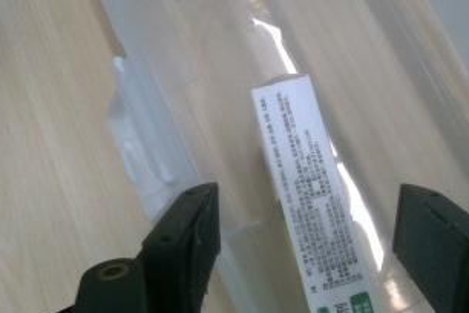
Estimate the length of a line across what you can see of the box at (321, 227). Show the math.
Real size ≈ 2.7 cm
Edges: (289, 236), (351, 219)
Size in the image = √((351 − 289)² + (236 − 219)²) = 64 px
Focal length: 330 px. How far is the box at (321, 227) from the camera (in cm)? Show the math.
Distance from the camera = focal length × real size / size in the image = 330 × 2.7 / 64 = 13.9 cm
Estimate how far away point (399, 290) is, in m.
0.229
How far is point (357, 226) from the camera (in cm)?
23.5
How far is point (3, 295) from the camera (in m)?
0.228
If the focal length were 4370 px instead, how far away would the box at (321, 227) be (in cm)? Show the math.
Distance from the camera = focal length × real size / size in the image = 4370 × 2.7 / 64 = 184.4 cm
